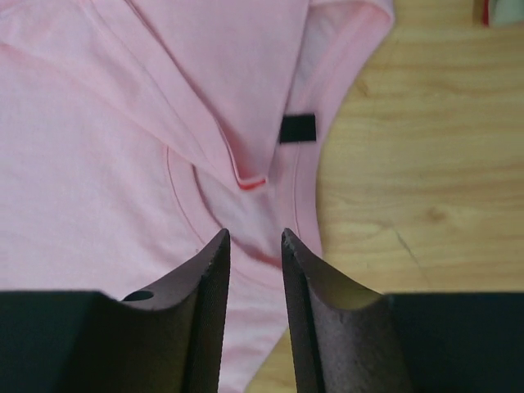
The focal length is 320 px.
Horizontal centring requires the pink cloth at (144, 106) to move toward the right.
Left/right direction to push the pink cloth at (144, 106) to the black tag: right.
